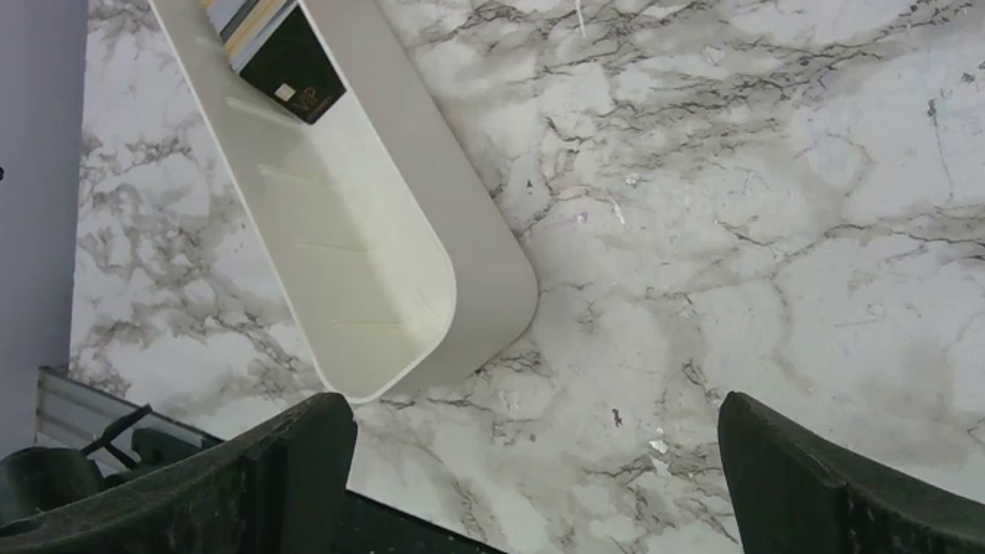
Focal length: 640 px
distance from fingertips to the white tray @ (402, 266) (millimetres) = 272
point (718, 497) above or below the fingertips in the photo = below
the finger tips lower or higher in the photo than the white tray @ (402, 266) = lower
